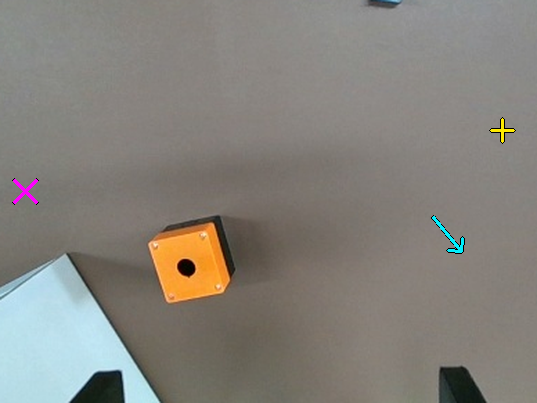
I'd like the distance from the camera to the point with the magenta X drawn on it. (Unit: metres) 0.705 m
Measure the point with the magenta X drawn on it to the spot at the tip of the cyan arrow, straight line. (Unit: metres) 0.550 m
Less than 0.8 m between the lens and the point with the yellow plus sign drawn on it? yes
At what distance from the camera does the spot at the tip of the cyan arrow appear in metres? 0.636 m
